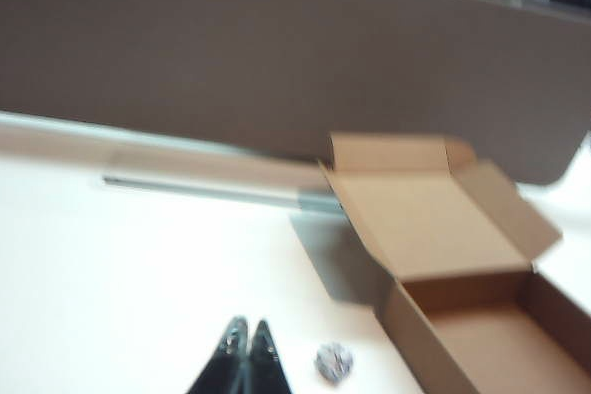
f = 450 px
Camera frame question: should the TCP go up or down to point at the whitish paper ball?
Answer: down
Before grasping the whitish paper ball, should you move the gripper right? Return a boolean.
Answer: true
How far away along the pointing direction is the whitish paper ball from the gripper fingertips in metres?
Answer: 0.214 metres
